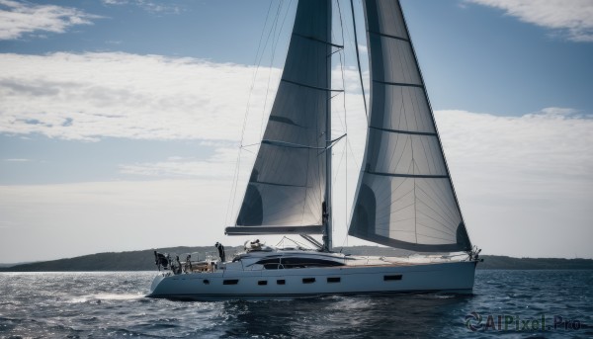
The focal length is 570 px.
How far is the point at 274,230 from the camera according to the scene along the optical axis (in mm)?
29094

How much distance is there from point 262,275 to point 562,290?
2928 centimetres

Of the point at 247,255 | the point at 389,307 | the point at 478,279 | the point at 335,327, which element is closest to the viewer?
the point at 335,327

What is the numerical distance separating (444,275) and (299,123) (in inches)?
413

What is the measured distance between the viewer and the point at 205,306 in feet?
85.6

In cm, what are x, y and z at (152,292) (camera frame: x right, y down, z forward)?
(-755, 643, 2972)

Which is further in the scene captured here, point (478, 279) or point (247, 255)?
point (478, 279)

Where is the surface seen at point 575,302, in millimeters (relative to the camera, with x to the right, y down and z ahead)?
(15347, 7334, 31125)

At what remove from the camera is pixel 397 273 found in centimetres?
2605

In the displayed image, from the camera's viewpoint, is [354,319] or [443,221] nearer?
[354,319]

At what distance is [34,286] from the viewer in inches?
2367

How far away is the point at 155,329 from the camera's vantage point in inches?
784

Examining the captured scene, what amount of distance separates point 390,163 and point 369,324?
10306 mm

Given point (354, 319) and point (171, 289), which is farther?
point (171, 289)

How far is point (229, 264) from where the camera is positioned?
27688 millimetres

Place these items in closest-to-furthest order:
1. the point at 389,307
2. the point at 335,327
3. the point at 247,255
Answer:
the point at 335,327, the point at 389,307, the point at 247,255

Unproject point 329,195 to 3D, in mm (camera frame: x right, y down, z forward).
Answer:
(1701, 1320, 29094)

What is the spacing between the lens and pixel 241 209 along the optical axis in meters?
29.5

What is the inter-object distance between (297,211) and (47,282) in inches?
2168

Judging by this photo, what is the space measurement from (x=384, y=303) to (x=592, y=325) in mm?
7920

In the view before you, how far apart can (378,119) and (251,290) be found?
34.3 ft

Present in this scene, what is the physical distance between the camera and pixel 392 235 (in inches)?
1085

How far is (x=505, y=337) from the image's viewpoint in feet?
59.6
